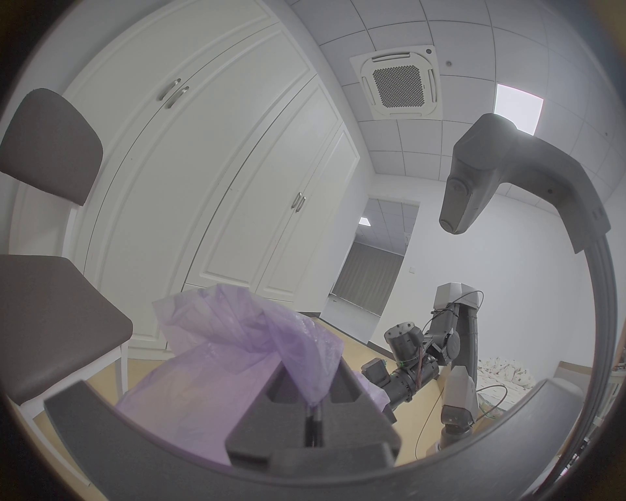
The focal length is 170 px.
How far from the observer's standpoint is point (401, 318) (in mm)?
2104

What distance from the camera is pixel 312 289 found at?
96.64 inches

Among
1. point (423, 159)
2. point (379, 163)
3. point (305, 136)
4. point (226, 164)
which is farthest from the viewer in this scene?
point (379, 163)

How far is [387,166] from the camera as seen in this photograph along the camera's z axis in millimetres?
2642

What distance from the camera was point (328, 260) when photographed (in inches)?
100.76

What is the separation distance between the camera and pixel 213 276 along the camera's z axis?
697mm

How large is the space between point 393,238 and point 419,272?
3.615 m

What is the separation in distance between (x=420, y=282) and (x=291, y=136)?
2.337 m

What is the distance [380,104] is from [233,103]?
1909 mm

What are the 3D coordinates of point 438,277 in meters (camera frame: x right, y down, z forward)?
(1.736, 0.367, 1.978)

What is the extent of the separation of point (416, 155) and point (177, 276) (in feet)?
9.835

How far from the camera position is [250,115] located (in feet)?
1.935

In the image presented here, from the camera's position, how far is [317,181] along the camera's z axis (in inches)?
41.14

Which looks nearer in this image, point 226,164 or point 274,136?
point 226,164

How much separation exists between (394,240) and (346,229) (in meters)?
3.679

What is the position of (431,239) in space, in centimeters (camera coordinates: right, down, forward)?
(174.0, -16.4, 216.4)

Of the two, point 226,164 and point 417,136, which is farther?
point 417,136

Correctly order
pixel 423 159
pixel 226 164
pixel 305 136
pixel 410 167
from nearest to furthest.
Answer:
pixel 226 164 < pixel 305 136 < pixel 423 159 < pixel 410 167

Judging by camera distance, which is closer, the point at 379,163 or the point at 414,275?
the point at 414,275

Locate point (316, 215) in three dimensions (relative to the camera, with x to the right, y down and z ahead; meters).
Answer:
(0.026, -0.244, 1.142)

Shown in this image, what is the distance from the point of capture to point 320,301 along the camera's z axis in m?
2.760

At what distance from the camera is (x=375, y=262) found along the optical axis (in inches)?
230.72

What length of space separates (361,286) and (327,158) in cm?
491.3
